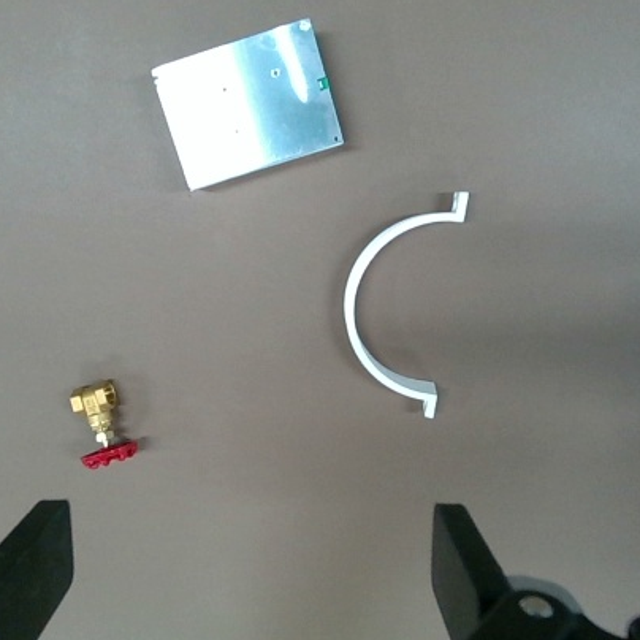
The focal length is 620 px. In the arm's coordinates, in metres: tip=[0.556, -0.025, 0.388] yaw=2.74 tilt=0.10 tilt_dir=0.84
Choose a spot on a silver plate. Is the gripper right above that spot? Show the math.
Silver plate: at (247, 106)
Where the gripper would land: (292, 295)
Error right in the picture ≈ -0.031 m
Error up in the picture ≈ 0.158 m
Picture right, in the arm's axes = (cos(yaw), sin(yaw)) = (cos(2.74), sin(2.74)) = (-0.920, 0.391)
Picture up, in the arm's axes = (-sin(yaw), cos(yaw)) = (-0.391, -0.920)
Move = error right × picture right + error up × picture up = -0.031 × (-0.920, 0.391) + 0.158 × (-0.391, -0.920) = (-0.033, -0.157) m
Target = tip + move = (0.556, -0.025) + (-0.033, -0.157) = (0.523, -0.182) m
Distance to move = √((-0.033)² + (-0.157)²) = 0.160 m
Lined up (within 0.02 m)? 0.160 ≥ 0.02, so no
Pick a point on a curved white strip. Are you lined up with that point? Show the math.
Curved white strip: at (417, 388)
Where the gripper would land: (292, 295)
Error right in the picture ≈ 0.110 m
Error up in the picture ≈ -0.083 m
Picture right, in the arm's axes = (cos(yaw), sin(yaw)) = (cos(2.74), sin(2.74)) = (-0.920, 0.391)
Picture up, in the arm's axes = (-sin(yaw), cos(yaw)) = (-0.391, -0.920)
Move = error right × picture right + error up × picture up = 0.110 × (-0.920, 0.391) + (-0.083) × (-0.391, -0.920) = (-0.069, 0.119) m
Target = tip + move = (0.556, -0.025) + (-0.069, 0.119) = (0.487, 0.094) m
Distance to move = √((-0.069)² + 0.119²) = 0.138 m
Lined up (within 0.02 m)? 0.138 ≥ 0.02, so no
